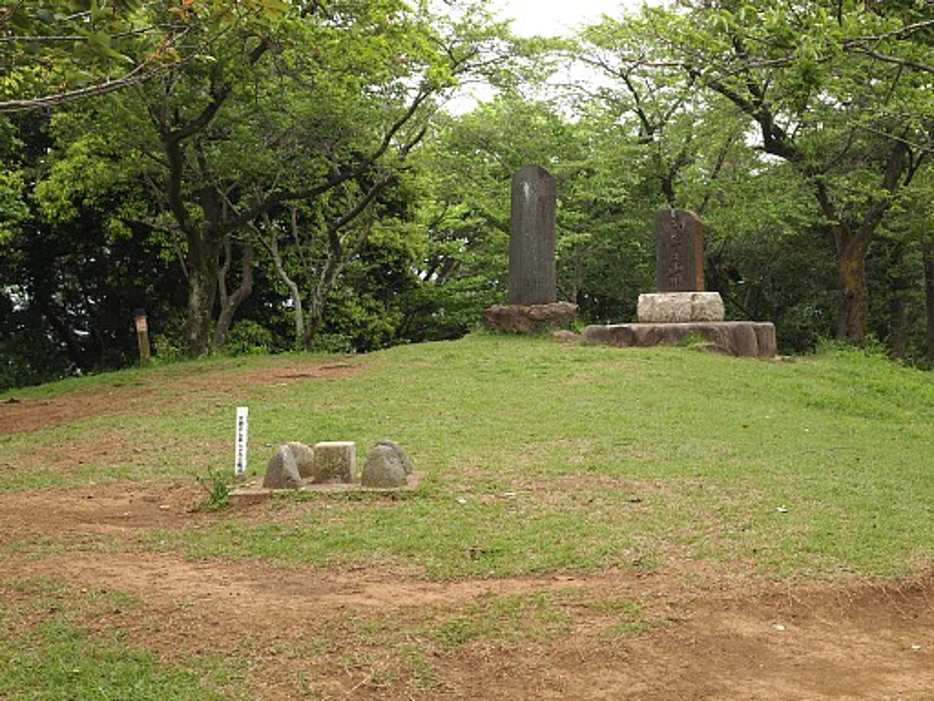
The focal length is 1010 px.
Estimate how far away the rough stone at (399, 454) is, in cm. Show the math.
Edges: (378, 441), (411, 473)
Physical size ~ 36.3 cm
Size in pixels = sqrt((411 - 378)**2 + (473 - 441)**2) = 46 px
Distance = focal length * physical size / size in pixels = 1010 * 36.3 / 46 = 797.0 cm
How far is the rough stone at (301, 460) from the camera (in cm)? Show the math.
Edges: (295, 441), (312, 477)
Physical size ~ 31.0 cm
Size in pixels = sqrt((312 - 295)**2 + (477 - 441)**2) = 40 px
Distance = focal length * physical size / size in pixels = 1010 * 31.0 / 40 = 782.8 cm
